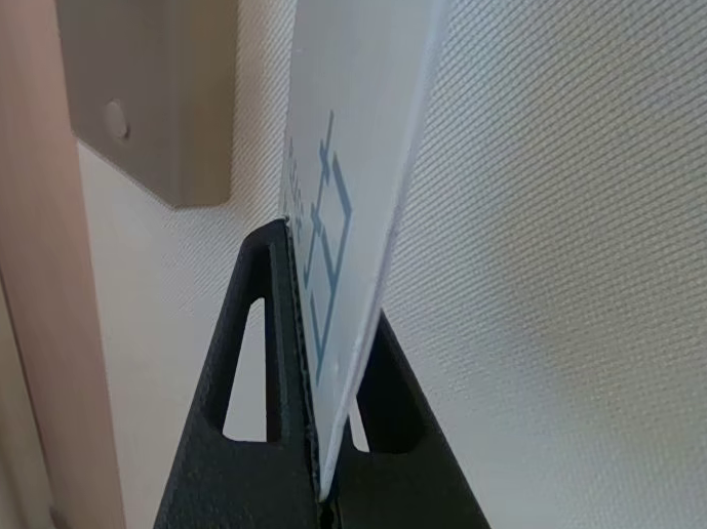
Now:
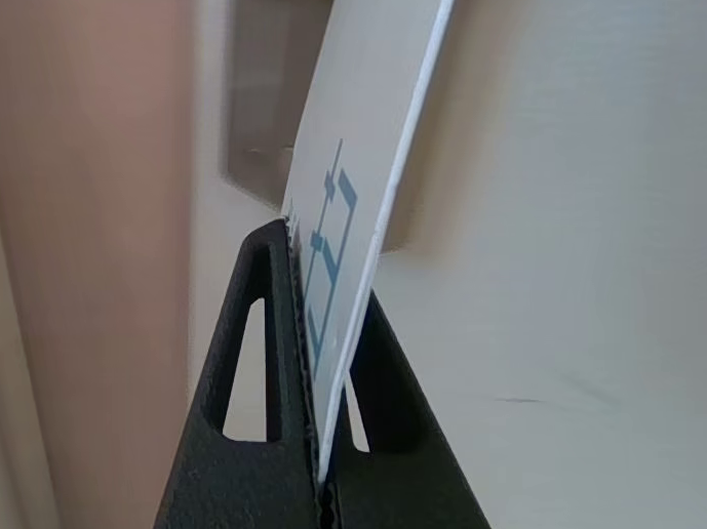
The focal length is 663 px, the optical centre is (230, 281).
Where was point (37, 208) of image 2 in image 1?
[3, 184]
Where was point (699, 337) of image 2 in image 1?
[445, 296]
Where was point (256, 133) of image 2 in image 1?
[86, 93]
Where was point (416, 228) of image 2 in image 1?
[231, 188]
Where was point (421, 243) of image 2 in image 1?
[237, 204]
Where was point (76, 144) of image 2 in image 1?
[23, 119]
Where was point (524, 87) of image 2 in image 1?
[285, 37]
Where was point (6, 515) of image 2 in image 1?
out of view
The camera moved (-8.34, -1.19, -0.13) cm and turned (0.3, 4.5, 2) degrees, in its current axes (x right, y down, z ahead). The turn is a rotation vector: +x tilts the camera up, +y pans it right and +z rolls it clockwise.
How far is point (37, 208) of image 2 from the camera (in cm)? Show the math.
In image 1: (3, 184)
Lens distortion: small
With the camera's turn undone = (3, 184) rotated by (-0.3, -4.5, -2) degrees = (-60, 194)
Shift in x = -60 - 37 = -97 px
Pixels from centre = -60 - 230 = -290 px
Depth = (focal length * move right - pixels from centre * move ahead) / shift = (663 * (-8.34) - (-290) * (-0.13)) / (-97) = (-5529.42 - 37.7) / (-97) = -5567.12 / (-97) = 57.4 cm
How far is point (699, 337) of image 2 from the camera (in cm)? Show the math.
In image 1: (445, 296)
Lens distortion: small
With the camera's turn undone = (445, 296) rotated by (-0.3, -4.5, -2) degrees = (389, 293)
Shift in x = 389 - 699 = -310 px
Pixels from centre = 389 - 230 = 159 px
Depth = (focal length * move right - pixels from centre * move ahead) / shift = (663 * (-8.34) - 159 * (-0.13)) / (-310) = (-5529.42 - (-20.67)) / (-310) = -5508.75 / (-310) = 17.8 cm
